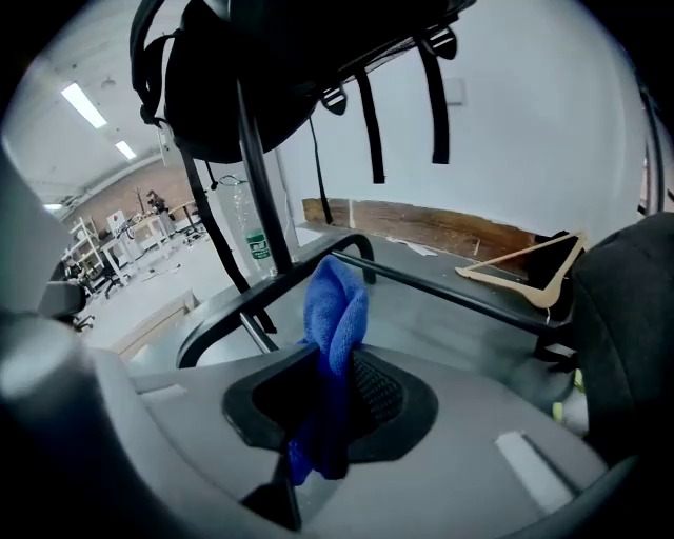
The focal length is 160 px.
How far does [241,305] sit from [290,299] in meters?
0.251

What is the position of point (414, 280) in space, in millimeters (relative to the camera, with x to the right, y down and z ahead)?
(95, 16, 182)

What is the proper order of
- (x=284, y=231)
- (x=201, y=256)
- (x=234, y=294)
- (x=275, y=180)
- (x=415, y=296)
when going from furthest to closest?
(x=201, y=256) → (x=284, y=231) → (x=275, y=180) → (x=234, y=294) → (x=415, y=296)

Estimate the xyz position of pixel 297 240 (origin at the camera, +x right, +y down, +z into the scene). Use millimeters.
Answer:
(-292, -202, 1148)

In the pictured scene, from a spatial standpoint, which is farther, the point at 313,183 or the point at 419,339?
the point at 313,183

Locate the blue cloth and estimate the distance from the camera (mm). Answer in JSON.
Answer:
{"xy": [336, 311], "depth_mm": 109}

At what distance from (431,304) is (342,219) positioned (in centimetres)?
57.9

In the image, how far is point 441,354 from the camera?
241 mm

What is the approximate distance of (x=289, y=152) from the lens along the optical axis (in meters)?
0.781

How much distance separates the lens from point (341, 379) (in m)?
0.087

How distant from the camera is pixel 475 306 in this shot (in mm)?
138

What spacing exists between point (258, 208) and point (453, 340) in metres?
0.396

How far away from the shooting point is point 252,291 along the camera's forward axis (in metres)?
0.194

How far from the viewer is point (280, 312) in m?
0.385

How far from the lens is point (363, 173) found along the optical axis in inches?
22.97

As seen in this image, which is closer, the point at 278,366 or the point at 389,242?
the point at 278,366

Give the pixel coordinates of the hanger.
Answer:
(527, 270)

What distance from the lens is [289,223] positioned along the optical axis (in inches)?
41.81

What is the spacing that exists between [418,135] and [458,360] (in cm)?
61.8

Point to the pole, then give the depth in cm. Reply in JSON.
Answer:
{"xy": [262, 211], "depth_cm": 17.2}
